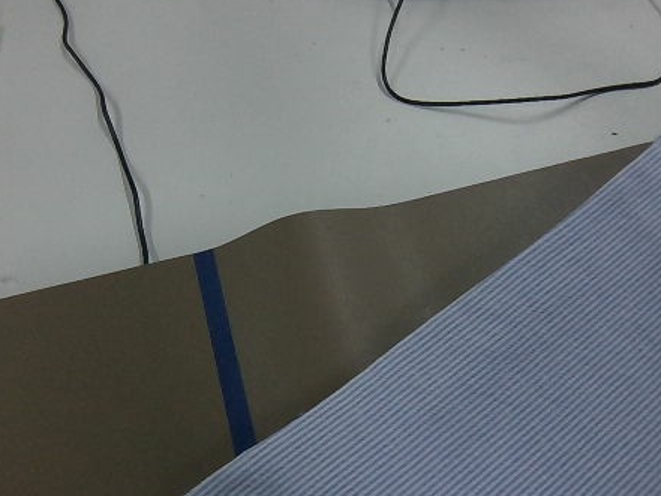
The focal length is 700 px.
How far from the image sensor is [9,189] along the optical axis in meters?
0.516

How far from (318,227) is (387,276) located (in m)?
0.043

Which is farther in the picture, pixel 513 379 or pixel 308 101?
pixel 308 101

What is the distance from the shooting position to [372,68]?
0.571 meters

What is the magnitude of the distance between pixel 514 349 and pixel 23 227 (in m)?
0.356

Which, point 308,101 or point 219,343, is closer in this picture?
point 219,343

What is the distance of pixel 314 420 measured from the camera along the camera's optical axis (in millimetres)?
283

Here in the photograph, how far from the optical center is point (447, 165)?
51.2 centimetres

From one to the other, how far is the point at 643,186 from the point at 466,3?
0.322 m

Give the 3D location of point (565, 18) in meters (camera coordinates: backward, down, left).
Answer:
(-0.596, -0.193, -0.199)

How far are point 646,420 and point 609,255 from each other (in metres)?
0.082

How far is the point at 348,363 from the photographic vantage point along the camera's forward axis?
12.35 inches

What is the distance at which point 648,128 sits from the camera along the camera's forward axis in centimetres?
52.7

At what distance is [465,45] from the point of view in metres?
0.582

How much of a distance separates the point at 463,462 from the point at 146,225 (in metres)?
0.298

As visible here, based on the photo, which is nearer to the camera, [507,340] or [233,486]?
[233,486]

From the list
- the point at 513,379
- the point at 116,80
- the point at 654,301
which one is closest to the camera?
the point at 513,379

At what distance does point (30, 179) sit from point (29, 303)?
21.3 centimetres

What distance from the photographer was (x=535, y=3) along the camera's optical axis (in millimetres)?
608

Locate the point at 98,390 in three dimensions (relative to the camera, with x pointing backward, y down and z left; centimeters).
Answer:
(-31.1, 6.4, 10.3)

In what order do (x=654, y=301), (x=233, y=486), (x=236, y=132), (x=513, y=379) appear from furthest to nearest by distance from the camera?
(x=236, y=132) > (x=654, y=301) > (x=513, y=379) > (x=233, y=486)

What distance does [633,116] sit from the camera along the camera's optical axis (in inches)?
21.01

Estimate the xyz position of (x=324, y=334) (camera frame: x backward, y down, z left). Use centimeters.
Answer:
(-32.2, 4.0, 0.3)
